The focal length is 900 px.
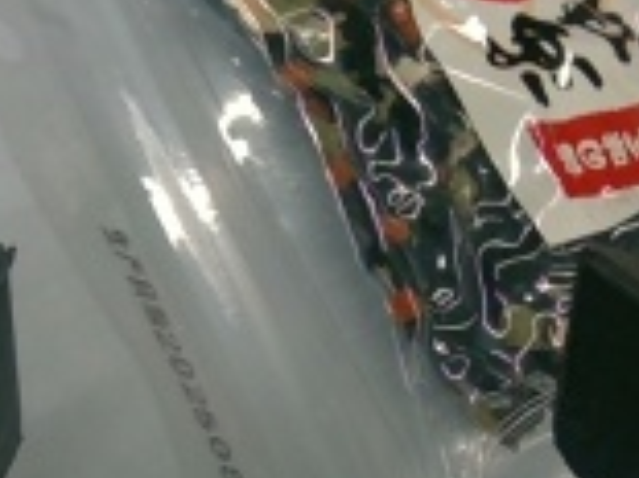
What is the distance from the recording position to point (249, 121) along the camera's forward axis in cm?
14.0

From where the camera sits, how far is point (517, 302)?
0.13 meters

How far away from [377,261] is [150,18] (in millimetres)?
54

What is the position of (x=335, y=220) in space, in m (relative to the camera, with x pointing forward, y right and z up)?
(0.135, 0.002, 0.003)

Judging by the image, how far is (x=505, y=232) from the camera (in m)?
0.13

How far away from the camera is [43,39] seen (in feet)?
0.46

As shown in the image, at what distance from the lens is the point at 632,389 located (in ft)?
0.30

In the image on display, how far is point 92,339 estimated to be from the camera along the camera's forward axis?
11.8cm

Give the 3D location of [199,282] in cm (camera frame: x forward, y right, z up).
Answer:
(12.8, -1.7, -0.6)

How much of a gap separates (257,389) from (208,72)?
51mm

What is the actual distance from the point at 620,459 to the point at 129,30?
0.318 feet

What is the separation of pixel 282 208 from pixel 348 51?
28 mm

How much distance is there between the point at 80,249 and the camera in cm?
12.5

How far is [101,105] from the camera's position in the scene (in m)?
0.14

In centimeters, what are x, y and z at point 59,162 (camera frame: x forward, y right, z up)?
(13.1, -3.8, 1.1)

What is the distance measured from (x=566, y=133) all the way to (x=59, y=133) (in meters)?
0.08

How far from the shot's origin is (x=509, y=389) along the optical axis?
0.13 m

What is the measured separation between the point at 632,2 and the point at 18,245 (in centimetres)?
11.6
